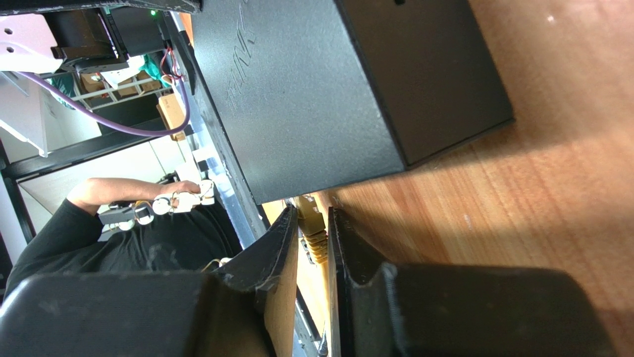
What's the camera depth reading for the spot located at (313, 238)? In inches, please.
5.6 in
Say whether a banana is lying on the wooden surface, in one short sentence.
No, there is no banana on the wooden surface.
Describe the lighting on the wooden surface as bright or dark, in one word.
Bright
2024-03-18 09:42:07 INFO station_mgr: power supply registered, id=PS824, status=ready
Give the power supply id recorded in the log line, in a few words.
The id is PS824
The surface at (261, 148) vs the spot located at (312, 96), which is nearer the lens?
The spot located at (312, 96)
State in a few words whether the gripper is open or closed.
Slightly open, narrow gap
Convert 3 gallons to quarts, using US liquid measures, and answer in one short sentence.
Three US gallons equal 12 quarts.
